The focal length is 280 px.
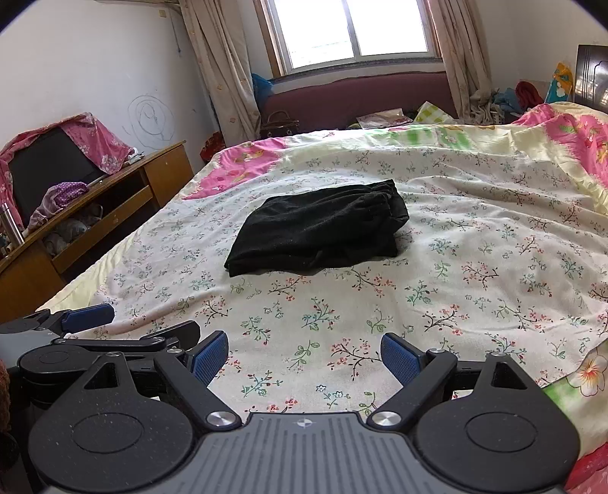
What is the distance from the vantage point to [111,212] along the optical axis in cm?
96.7

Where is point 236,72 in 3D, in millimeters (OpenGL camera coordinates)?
(-582, 1549, -1801)

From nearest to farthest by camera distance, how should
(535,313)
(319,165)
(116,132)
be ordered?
(535,313) < (319,165) < (116,132)

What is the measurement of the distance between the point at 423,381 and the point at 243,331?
277mm

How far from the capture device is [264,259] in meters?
0.385

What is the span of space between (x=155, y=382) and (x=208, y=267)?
392 mm

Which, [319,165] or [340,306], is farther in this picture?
[319,165]

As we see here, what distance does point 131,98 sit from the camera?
1377mm

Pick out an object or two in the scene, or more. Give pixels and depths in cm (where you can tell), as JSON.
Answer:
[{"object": "pants", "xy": [319, 231], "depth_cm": 37.1}, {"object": "dark screen", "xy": [49, 171]}, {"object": "cabinet", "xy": [113, 201], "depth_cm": 108.1}, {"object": "pink floral cloth", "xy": [98, 141], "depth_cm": 112.7}]

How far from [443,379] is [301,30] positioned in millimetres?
2629

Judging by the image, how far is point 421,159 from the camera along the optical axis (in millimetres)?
612

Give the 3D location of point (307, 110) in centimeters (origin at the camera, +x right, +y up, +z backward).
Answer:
(-0.6, 120.3, -193.7)

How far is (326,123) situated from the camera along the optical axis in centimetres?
195.4

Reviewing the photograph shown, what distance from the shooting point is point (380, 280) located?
0.338 metres

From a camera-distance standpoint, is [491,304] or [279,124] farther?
[279,124]

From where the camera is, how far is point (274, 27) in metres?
1.724

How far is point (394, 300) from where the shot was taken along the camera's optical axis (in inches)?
12.18

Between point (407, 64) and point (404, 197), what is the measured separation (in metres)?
1.956
